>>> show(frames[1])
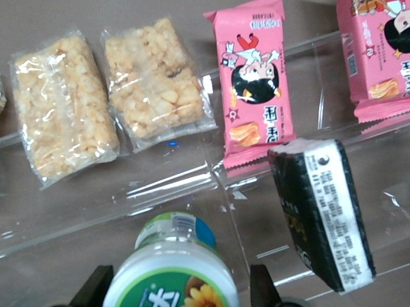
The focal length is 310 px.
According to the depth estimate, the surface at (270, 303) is eleven centimetres from the camera.
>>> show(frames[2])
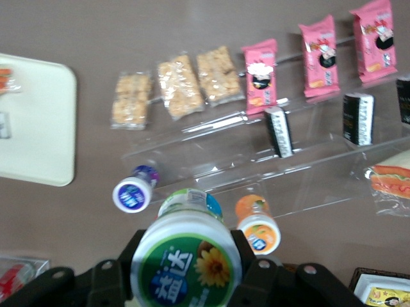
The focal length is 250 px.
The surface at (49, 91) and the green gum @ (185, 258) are fifty-four centimetres apart.
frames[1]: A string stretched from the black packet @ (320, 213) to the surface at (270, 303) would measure six centimetres.
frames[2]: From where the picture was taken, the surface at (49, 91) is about fifty-one centimetres away.
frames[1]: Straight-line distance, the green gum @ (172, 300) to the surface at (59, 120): eighteen centimetres.
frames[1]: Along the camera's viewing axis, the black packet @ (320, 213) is fifteen centimetres out.
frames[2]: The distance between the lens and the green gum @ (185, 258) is twelve centimetres.
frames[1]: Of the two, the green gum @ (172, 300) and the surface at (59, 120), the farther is the surface at (59, 120).
